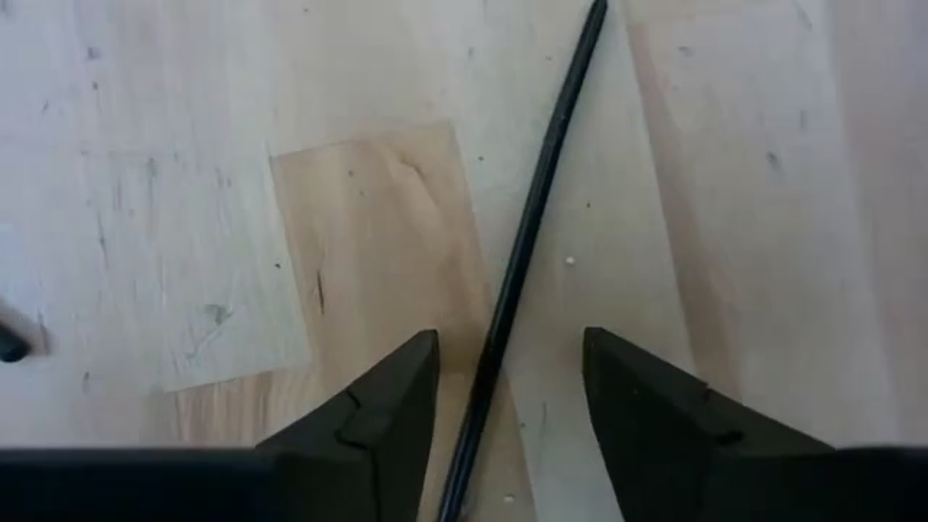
Looking at this photo, what's the depth of the thin black-handled paintbrush located at column 529, row 247, in inches? Return JSON.
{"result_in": 4.0}

Horizontal and vertical move so the jaws point at the thin black-handled paintbrush located at column 529, row 247, in inches? Return JSON. Count right and down as positive.
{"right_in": 0.1, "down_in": -1.0}

